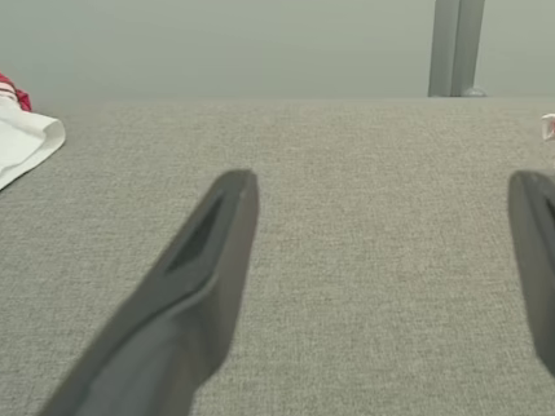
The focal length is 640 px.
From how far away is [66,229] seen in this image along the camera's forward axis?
366mm

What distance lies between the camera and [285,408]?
0.259 m

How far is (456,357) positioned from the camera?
0.271 m

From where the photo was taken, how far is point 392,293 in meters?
0.305

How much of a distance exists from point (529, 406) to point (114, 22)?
0.712 m

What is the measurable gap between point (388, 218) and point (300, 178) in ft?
0.226

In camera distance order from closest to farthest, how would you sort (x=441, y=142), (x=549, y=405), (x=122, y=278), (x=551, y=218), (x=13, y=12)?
(x=551, y=218) < (x=549, y=405) < (x=122, y=278) < (x=441, y=142) < (x=13, y=12)

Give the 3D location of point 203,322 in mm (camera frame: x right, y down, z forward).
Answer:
(-8, 14, 81)

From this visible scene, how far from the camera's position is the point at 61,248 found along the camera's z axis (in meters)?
0.350

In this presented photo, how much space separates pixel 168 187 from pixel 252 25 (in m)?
0.470

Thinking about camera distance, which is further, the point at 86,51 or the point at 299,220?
the point at 86,51

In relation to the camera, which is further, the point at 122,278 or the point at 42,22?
the point at 42,22

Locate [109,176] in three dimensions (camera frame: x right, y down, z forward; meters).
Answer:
(-0.103, -0.021, 0.414)

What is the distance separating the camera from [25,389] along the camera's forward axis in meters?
0.276

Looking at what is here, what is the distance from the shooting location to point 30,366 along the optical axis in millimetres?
286

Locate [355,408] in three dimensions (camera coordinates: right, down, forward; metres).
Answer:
(0.032, 0.080, 0.256)

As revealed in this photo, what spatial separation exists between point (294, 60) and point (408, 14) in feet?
0.530

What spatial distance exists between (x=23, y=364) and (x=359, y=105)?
313mm

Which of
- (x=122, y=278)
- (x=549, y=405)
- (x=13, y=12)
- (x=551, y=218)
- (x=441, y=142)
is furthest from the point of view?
(x=13, y=12)

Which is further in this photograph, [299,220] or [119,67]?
[119,67]

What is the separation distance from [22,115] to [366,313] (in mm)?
286

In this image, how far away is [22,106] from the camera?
47.9 cm

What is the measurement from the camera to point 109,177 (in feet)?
1.349
